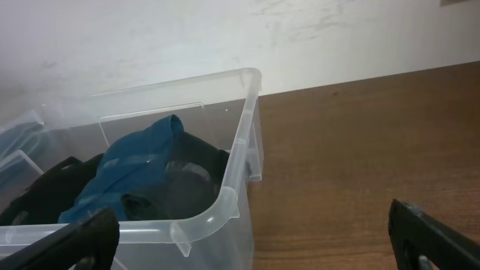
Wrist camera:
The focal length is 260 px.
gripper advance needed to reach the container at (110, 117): 0.336 meters.
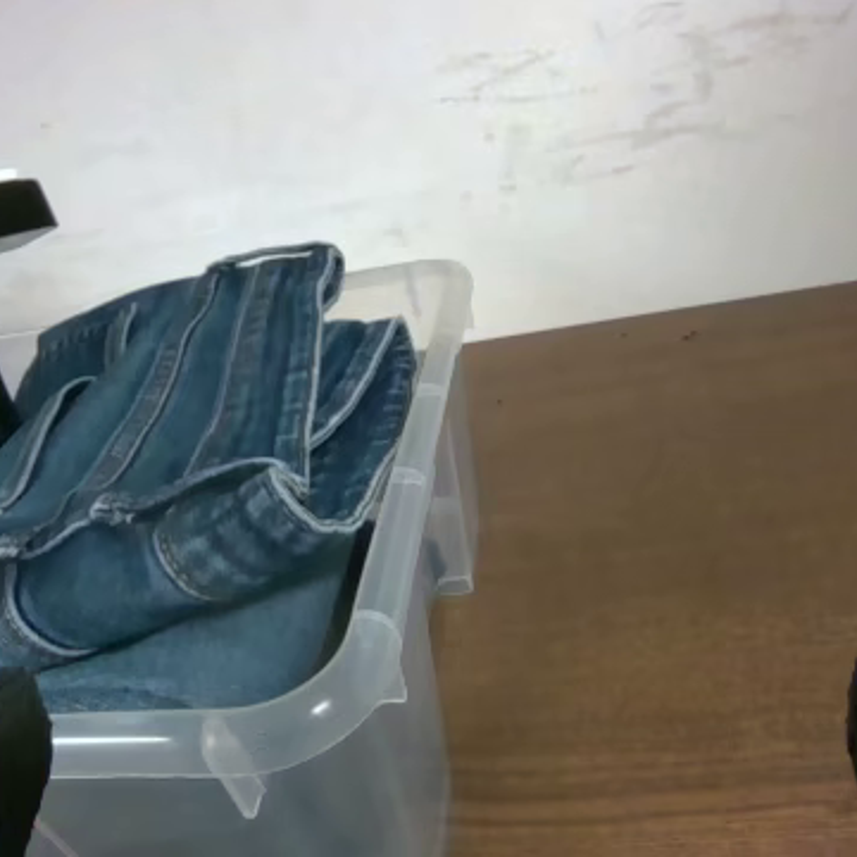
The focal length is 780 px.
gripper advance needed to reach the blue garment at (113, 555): 0.118 meters.
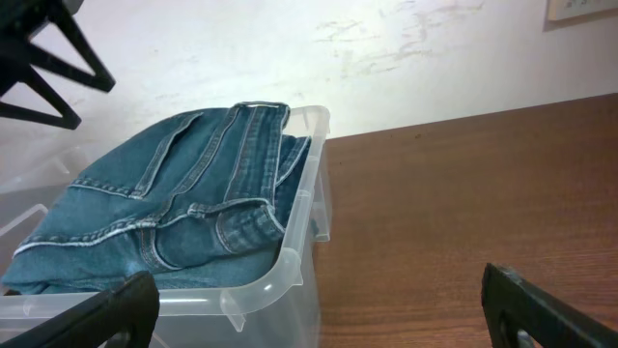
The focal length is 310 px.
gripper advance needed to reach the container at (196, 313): 0.038 meters.
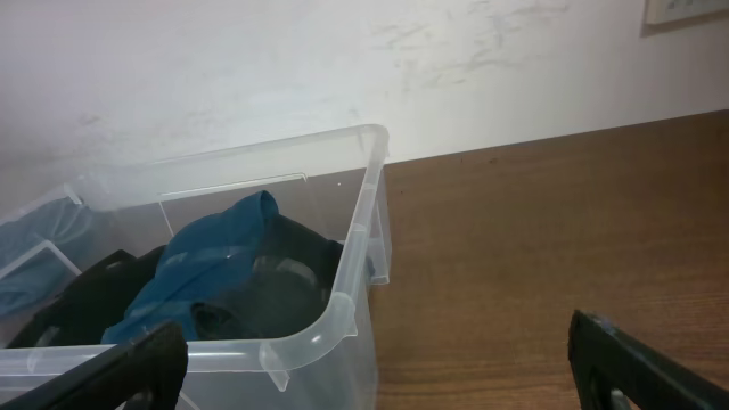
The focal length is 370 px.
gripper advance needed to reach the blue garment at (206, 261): 0.210 meters.
